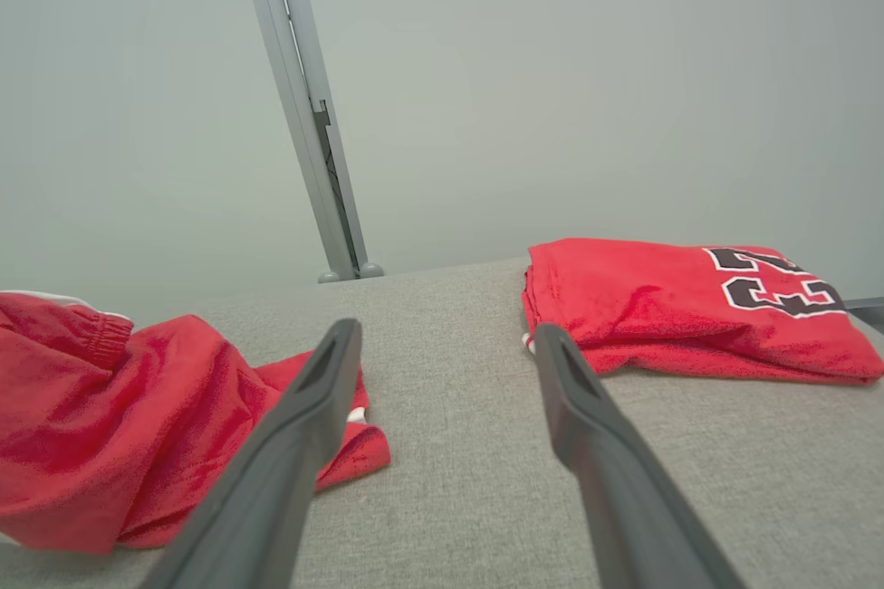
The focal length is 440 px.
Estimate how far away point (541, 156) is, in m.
0.641
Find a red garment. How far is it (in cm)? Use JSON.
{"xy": [94, 419], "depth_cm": 18.9}
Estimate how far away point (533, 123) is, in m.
0.617
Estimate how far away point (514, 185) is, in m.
0.663
